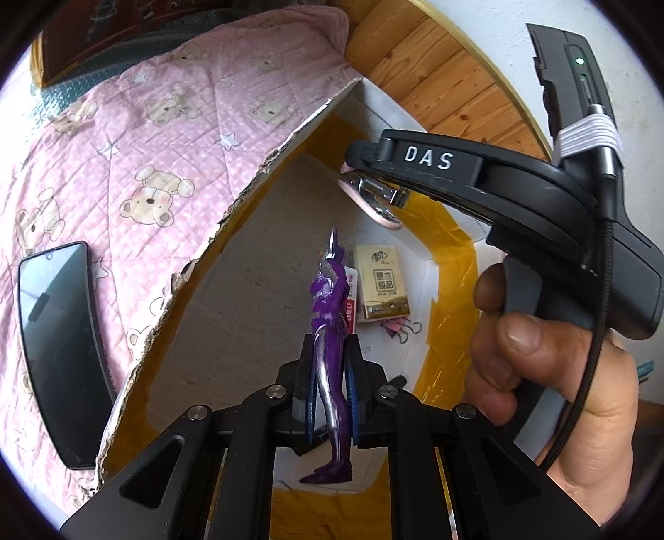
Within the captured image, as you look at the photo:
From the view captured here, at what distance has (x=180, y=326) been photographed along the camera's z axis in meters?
0.163

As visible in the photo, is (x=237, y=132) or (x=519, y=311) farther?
(x=237, y=132)

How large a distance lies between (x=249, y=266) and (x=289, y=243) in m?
0.044

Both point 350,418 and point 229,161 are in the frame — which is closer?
point 350,418

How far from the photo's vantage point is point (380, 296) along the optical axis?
0.234 m

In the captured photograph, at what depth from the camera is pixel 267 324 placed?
0.655 ft

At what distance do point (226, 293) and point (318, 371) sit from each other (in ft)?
0.416

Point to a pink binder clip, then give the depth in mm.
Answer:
(401, 330), 273 mm

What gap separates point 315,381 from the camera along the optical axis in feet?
0.283

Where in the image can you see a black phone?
(58, 349)

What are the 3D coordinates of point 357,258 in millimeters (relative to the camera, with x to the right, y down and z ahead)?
(27, -16, 239)

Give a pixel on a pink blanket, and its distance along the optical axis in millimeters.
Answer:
(137, 166), 168 millimeters

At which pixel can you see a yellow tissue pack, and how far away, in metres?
[382, 283], 0.240 metres

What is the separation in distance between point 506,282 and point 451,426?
5.6cm

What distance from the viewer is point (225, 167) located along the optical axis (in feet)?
0.709

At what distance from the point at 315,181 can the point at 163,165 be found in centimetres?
15.9

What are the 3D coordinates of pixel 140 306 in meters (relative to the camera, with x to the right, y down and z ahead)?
(-0.139, 0.023, 0.151)

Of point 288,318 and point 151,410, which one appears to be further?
point 288,318

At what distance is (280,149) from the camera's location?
0.096 m

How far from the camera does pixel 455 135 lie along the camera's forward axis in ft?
1.410

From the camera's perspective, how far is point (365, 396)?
0.245 feet
